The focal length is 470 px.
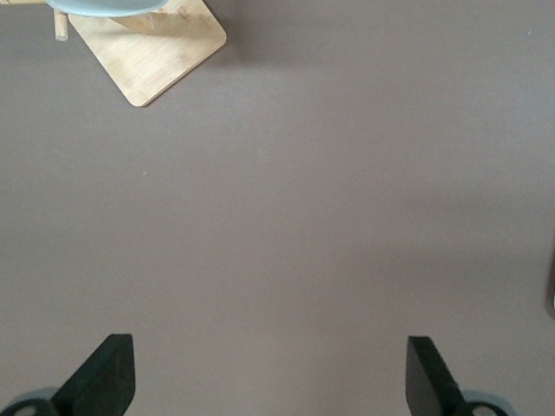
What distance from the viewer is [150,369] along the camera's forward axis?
0.696 meters

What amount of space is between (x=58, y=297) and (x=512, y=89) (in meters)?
0.697

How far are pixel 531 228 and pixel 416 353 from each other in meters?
0.559

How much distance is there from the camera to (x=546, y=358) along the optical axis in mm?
633

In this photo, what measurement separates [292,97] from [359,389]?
421 mm

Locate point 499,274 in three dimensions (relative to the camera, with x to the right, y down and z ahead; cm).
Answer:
(30.4, 9.1, 62.3)

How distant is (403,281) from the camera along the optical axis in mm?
638

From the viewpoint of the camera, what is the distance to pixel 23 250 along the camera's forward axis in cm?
68.8

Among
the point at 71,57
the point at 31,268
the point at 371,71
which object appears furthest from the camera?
the point at 31,268

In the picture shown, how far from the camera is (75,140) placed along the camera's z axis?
655mm

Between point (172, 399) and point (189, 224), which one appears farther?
point (172, 399)

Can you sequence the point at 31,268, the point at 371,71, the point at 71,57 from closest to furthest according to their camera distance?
the point at 371,71, the point at 71,57, the point at 31,268

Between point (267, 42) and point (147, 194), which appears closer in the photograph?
point (267, 42)

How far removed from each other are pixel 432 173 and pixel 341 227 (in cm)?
14.2

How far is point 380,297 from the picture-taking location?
644 millimetres

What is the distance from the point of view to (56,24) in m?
0.400

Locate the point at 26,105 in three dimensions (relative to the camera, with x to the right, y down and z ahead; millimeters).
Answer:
(-350, -144, 655)

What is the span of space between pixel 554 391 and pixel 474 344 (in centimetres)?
13.1

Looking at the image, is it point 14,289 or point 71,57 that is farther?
point 14,289

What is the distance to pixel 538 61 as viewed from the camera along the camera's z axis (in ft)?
1.890

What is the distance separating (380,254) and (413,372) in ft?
1.648

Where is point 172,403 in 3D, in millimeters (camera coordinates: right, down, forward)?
(-153, 287, 700)

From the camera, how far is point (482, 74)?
0.586 m
